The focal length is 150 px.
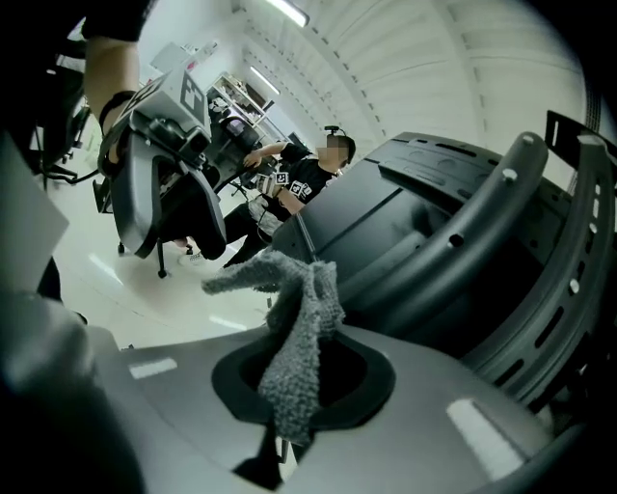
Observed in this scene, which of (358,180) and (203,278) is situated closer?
(358,180)

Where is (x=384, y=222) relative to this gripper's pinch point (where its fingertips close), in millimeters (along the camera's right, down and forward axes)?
(162, -104, 176)

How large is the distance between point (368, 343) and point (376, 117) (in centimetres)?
306.9

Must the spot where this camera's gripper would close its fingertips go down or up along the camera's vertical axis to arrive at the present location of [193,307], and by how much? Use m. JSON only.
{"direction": "down", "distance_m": 0.423}

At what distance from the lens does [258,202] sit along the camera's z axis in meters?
0.93

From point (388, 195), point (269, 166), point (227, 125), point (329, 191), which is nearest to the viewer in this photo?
point (388, 195)

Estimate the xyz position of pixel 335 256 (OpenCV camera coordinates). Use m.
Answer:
(0.057, 0.021, 0.317)

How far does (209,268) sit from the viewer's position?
1.28 metres

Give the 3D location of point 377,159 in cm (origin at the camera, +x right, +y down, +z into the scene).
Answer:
(22.4, -28.9, 41.6)

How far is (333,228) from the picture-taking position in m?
0.38

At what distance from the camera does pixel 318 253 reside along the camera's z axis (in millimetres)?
356

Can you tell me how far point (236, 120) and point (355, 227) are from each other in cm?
125.8

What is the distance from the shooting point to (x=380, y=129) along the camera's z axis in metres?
2.01

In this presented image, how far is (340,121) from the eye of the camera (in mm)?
2807

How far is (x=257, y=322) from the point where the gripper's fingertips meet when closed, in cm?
150.8

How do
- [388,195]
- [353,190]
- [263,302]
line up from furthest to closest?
[263,302] > [353,190] > [388,195]

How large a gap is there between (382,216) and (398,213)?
0.118 ft

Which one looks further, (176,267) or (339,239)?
(176,267)

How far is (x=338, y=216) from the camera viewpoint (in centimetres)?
38.6

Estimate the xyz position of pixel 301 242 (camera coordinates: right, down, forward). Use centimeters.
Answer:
(-2.4, -1.1, 40.4)

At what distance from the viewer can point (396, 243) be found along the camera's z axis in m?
0.24

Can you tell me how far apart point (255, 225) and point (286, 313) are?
1007mm

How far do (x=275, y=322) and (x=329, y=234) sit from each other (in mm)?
300

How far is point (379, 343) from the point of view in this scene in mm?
65

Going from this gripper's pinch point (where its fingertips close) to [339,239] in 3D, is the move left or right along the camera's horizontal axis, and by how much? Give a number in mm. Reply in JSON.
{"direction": "right", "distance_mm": 77}

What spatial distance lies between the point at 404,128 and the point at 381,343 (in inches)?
105.26

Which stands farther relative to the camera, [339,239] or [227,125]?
[227,125]
